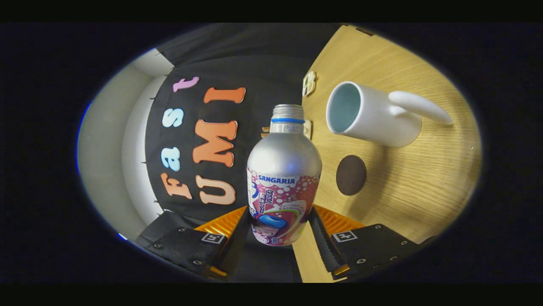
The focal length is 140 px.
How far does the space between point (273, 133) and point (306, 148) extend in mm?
29

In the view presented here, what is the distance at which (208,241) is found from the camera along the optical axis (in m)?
0.07

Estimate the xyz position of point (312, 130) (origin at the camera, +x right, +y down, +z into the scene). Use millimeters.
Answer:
(128, -109, 453)

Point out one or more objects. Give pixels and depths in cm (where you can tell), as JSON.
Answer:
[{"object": "capless bottle", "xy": [283, 170], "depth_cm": 9.5}, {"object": "cup", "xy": [373, 114]}]

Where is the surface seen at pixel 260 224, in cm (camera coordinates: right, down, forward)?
(-1.3, 7.1, 11.6)

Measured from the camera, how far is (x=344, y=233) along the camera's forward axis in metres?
0.07

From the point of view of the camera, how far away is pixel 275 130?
0.11 meters

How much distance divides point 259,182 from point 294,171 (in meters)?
0.03

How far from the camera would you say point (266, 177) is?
9.8cm

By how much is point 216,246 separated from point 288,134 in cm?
10.3

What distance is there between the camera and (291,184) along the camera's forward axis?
3.82 inches

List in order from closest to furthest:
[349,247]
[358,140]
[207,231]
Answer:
[349,247]
[207,231]
[358,140]

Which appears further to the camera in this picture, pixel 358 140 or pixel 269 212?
pixel 358 140

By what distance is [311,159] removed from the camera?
10.1cm

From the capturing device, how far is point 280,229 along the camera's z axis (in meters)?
0.11

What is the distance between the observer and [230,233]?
0.09 metres

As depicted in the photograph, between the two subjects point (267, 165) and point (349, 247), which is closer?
point (349, 247)
